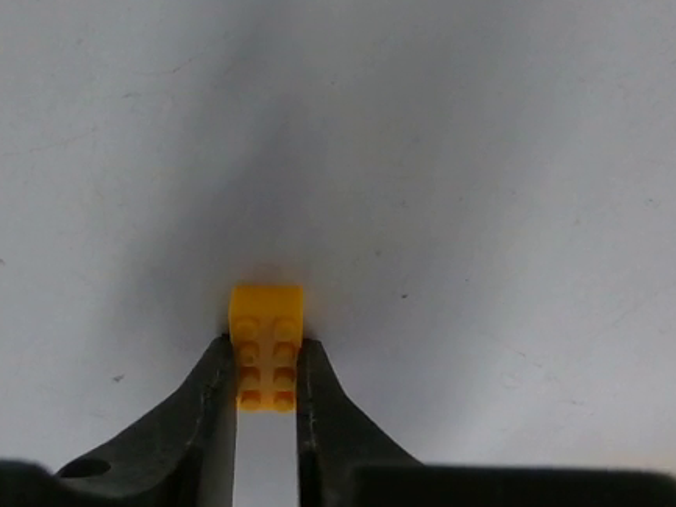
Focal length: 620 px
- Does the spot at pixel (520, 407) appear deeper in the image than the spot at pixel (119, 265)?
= Yes
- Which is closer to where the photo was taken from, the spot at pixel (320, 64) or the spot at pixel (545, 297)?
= spot at pixel (320, 64)
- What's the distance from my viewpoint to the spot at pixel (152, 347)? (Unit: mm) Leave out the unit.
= 146
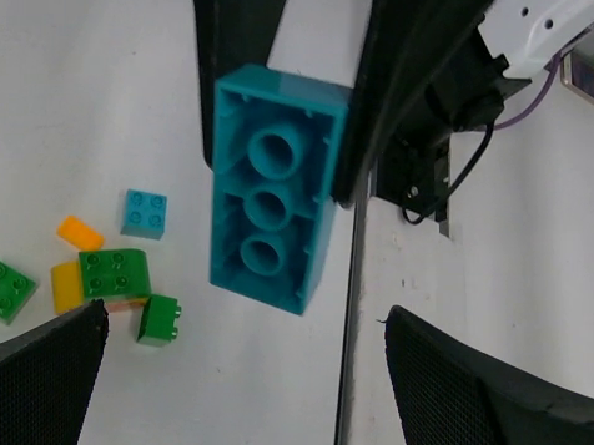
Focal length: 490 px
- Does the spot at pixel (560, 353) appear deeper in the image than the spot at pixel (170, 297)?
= Yes
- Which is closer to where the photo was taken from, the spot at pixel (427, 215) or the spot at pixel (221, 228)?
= spot at pixel (221, 228)
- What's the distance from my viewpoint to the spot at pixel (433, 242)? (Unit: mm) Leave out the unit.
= 535
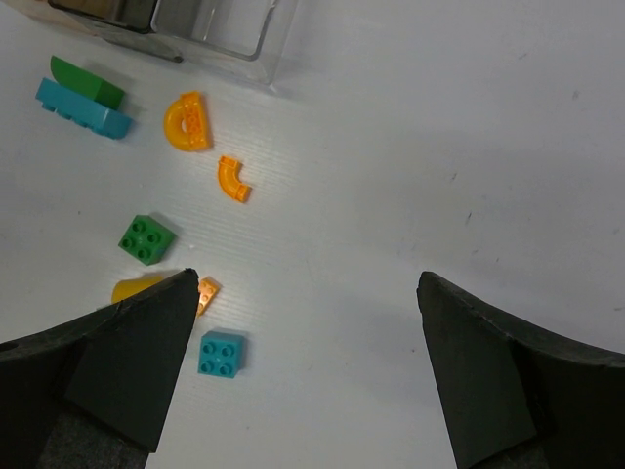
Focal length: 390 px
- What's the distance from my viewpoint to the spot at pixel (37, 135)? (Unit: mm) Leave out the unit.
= 344
